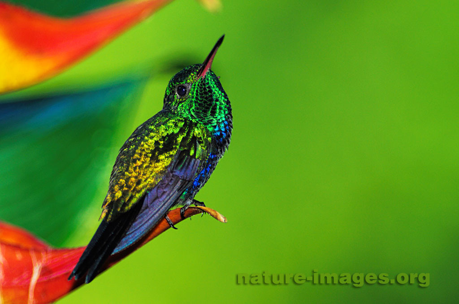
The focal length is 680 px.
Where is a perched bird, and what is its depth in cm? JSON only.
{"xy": [162, 164], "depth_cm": 21.2}
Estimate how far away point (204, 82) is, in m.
0.222
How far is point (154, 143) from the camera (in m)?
0.215
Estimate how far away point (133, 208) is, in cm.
20.0
